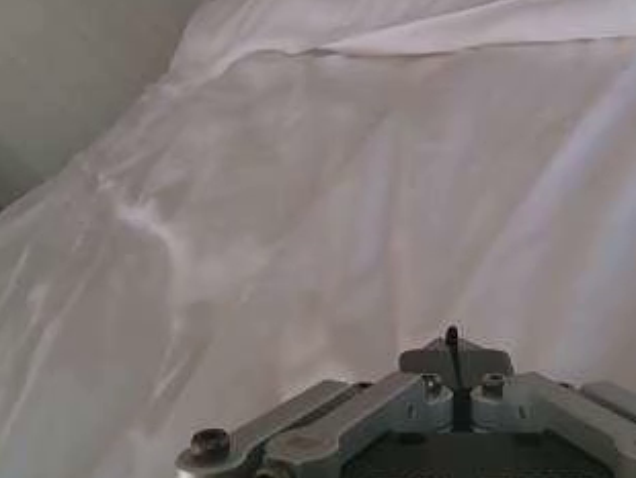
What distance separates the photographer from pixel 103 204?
39.37 inches

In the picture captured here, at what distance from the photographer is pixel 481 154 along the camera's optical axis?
0.391 m

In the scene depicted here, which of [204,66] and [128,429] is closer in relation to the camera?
[128,429]

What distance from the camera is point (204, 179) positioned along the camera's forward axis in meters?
0.708

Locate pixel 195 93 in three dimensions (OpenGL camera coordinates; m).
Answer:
(-0.170, 0.208, -1.154)

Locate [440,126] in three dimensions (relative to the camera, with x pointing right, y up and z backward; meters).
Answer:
(0.068, 0.063, -0.437)

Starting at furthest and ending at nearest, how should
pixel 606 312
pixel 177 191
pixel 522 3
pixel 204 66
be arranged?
1. pixel 204 66
2. pixel 177 191
3. pixel 522 3
4. pixel 606 312

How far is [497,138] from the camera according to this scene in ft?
1.284

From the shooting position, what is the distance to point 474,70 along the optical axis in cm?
46.2

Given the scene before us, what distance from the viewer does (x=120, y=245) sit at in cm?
78.0

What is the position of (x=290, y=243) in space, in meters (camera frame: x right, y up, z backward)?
(-0.015, -0.002, -0.469)

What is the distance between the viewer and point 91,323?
0.636 metres

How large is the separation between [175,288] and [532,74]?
30.6 centimetres

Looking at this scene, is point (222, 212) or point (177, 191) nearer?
point (222, 212)

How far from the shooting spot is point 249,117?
0.743 m

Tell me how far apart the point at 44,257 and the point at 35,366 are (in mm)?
361

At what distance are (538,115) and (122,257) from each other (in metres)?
0.460

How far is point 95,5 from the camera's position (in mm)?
3353

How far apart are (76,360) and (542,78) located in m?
0.382

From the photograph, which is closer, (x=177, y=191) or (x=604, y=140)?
(x=604, y=140)

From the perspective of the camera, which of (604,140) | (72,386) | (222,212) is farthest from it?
(222,212)

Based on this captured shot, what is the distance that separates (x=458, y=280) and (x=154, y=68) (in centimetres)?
327.7

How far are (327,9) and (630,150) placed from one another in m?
0.475
